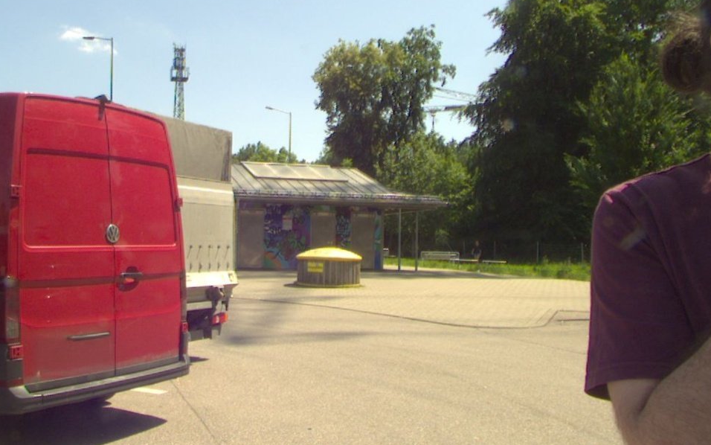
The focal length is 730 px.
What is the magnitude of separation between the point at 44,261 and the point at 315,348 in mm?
6100

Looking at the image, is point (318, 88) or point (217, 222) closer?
point (217, 222)

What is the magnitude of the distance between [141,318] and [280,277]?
1935 cm

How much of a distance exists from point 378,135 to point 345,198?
3720 cm

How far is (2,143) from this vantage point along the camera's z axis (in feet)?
15.4

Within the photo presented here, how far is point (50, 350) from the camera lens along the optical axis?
188 inches

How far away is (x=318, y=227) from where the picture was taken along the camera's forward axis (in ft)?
98.9

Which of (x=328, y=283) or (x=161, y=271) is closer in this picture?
(x=161, y=271)

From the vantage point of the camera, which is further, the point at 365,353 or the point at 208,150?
the point at 365,353

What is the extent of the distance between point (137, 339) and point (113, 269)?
0.61 meters

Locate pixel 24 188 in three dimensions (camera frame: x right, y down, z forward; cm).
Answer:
(-222, -23, 466)

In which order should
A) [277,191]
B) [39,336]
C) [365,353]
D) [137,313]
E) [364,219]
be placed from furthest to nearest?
[364,219]
[277,191]
[365,353]
[137,313]
[39,336]

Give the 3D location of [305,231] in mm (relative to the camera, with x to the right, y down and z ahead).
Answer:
(-2079, 357, 29876)

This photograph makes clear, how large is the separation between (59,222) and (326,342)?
659cm

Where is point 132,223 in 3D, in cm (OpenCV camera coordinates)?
(-173, 1, 551)

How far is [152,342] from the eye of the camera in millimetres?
5653

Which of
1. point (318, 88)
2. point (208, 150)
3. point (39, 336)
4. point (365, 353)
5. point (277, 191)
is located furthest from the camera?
point (318, 88)

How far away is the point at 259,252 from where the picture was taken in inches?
1149

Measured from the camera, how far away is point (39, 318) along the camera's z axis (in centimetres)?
469

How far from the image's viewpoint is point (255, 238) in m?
28.9

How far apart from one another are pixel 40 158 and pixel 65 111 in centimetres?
42

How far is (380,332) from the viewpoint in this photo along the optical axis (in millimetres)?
12492

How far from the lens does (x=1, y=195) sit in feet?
15.1
